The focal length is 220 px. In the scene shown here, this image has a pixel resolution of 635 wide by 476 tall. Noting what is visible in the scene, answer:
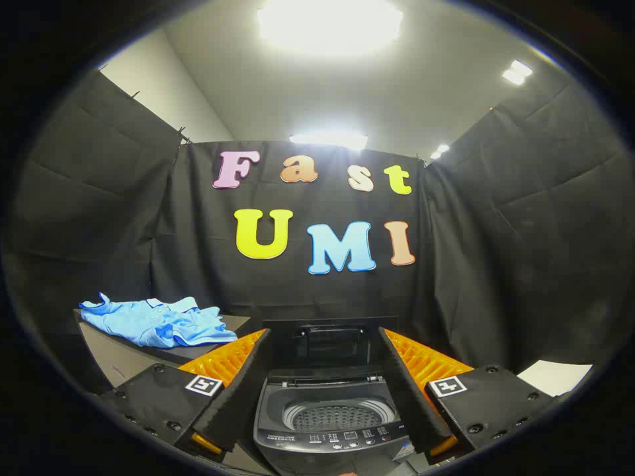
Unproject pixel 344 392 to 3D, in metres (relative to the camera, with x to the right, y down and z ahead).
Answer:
(0.061, 0.454, 0.416)

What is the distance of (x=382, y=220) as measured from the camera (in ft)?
4.117

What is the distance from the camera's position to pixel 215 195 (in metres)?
1.209

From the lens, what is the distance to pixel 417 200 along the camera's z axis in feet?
4.414

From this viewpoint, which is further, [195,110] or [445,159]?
[195,110]

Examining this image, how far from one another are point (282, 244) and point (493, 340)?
122.0cm

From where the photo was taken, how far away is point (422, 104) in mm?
1965

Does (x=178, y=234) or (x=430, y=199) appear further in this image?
(x=430, y=199)

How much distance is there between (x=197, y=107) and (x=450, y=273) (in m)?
2.818

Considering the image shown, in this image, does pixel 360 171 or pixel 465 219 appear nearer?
pixel 465 219

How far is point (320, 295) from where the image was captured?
3.555 ft

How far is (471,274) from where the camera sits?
867 mm

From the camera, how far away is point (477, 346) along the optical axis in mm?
656

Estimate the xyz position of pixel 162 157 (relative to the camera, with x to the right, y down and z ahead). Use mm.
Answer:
(-1004, -601, 1029)

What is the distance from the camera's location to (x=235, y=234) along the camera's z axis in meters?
1.174

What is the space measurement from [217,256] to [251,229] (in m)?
0.257

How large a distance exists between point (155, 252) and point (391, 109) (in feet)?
9.690

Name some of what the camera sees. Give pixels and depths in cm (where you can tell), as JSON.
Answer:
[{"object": "grey table", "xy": [121, 360]}, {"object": "drum", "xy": [338, 416]}, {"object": "light blue shirt", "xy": [157, 322], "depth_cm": 26.4}]
